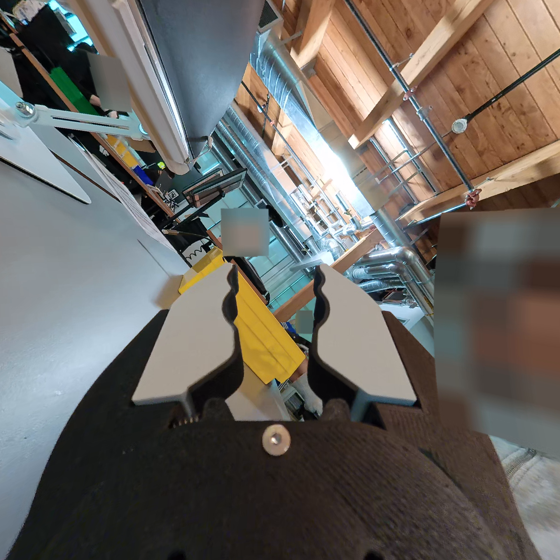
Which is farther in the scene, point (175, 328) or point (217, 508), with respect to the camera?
point (175, 328)

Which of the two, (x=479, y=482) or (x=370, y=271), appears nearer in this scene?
(x=479, y=482)

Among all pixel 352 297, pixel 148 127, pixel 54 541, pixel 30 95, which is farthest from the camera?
pixel 30 95

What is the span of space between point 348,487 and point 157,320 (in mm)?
76

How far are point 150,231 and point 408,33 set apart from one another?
119.32 inches

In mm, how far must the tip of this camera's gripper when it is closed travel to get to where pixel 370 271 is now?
3625

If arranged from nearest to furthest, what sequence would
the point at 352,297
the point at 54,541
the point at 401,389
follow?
the point at 54,541 < the point at 401,389 < the point at 352,297

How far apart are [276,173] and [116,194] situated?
4902 millimetres

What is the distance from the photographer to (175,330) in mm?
82

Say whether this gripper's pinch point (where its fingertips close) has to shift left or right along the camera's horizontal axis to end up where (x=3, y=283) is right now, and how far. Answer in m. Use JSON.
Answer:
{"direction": "left", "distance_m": 0.132}

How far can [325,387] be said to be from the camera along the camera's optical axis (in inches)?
2.84

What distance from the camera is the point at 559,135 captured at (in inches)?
71.89

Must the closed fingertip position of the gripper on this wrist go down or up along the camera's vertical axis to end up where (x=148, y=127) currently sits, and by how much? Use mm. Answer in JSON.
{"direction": "up", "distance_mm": 161}

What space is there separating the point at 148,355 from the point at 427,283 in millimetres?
3129

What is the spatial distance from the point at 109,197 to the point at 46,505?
0.548m

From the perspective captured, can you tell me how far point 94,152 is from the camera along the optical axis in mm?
2108

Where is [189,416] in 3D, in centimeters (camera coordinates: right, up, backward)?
(-2.5, -3.8, -6.5)

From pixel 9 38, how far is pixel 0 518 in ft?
11.071

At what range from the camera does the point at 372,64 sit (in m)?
2.559

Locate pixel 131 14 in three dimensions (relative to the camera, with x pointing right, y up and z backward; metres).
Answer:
(-0.102, 0.183, -0.162)

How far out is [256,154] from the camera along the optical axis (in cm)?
499.9

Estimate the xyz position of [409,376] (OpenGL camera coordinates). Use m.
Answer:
(0.037, -0.027, -0.067)

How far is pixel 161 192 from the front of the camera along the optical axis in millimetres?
3807

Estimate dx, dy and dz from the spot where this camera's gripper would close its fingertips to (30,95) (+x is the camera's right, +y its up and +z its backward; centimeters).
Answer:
(-182.2, 133.7, -157.3)

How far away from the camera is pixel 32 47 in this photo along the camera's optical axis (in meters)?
2.010

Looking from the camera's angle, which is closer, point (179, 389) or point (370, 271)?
point (179, 389)

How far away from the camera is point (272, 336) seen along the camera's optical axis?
0.461m
